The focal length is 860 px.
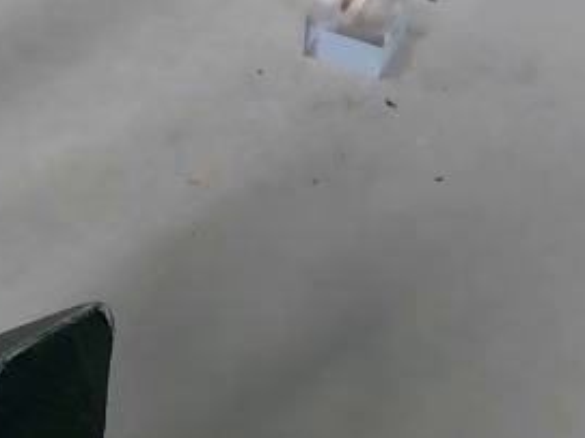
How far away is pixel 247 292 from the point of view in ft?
0.761

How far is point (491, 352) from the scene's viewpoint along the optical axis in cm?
22.5

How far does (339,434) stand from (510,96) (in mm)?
149

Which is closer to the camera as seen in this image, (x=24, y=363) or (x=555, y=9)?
(x=24, y=363)

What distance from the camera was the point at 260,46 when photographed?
0.981 ft

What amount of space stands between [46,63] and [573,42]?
0.625ft

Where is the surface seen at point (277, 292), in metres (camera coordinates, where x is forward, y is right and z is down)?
(0.233, -0.004, 0.020)

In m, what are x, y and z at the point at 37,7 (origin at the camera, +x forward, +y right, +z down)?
(0.299, -0.088, -0.073)

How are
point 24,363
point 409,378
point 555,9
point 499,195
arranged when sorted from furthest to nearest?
point 555,9 > point 499,195 > point 409,378 > point 24,363

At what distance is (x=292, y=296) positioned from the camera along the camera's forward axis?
0.232 meters

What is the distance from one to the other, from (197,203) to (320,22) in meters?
0.088

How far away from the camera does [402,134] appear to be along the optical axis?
0.279 m

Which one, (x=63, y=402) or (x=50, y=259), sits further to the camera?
(x=50, y=259)

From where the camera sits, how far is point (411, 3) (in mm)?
323

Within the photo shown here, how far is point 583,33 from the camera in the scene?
1.063 ft

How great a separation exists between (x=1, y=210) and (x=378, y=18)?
0.479 ft

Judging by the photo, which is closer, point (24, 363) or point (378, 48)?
point (24, 363)

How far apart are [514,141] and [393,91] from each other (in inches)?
1.73

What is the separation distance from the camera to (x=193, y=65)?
0.289 meters

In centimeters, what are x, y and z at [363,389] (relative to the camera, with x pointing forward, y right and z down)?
(21.3, 1.8, 4.3)

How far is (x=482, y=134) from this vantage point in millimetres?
283

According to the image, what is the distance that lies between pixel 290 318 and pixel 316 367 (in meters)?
0.017

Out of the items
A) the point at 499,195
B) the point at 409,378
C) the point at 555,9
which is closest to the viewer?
the point at 409,378
